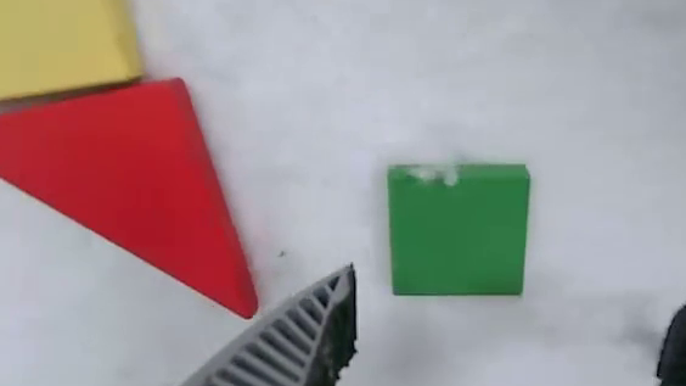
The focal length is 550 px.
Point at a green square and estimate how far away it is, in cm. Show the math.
Pixel: (459, 229)
Endpoints: (389, 229), (527, 229)
Apparent span = 527 - 389 = 138 px
Physical span ≈ 3.5 cm
Distance = focal length · physical span / apparent span = 550 · 3.5 / 138 = 13.9 cm
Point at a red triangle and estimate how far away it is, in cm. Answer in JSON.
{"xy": [135, 183], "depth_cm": 14.2}
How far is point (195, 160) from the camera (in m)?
0.138
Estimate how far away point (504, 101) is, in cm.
13.6
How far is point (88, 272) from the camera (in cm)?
16.8
